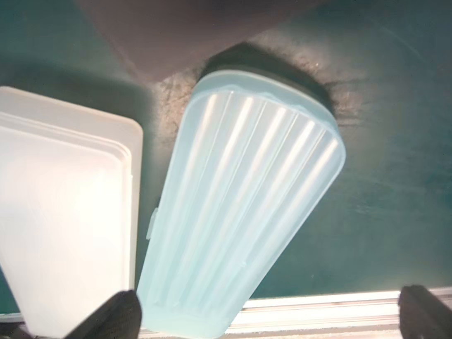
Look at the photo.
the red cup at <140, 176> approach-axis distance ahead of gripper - Not in the image
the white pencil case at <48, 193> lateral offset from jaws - Left by 0.10 metres
